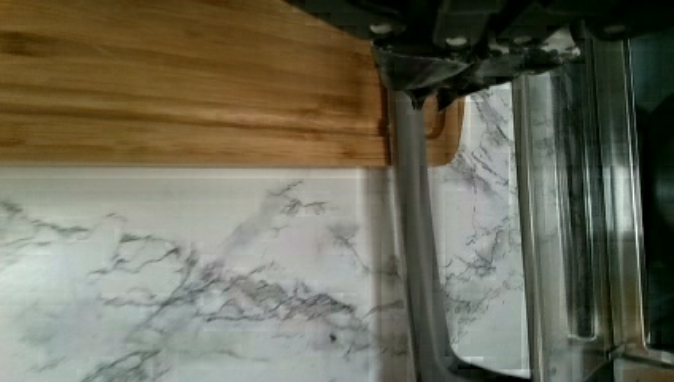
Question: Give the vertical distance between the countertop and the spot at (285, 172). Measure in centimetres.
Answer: 0.0

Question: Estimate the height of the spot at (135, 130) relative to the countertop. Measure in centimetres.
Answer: 1.7

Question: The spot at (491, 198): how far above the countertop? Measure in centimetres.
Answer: 0.0

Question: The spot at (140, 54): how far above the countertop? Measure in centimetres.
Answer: 1.8

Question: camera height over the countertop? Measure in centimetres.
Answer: 20.2

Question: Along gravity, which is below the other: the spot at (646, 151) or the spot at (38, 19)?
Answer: spot at (38, 19)

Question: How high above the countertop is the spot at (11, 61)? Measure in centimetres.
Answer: 1.7

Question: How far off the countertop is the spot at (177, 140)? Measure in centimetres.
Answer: 1.7

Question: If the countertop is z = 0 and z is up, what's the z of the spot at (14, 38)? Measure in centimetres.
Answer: 1.7

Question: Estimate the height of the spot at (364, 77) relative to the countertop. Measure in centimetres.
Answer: 1.9

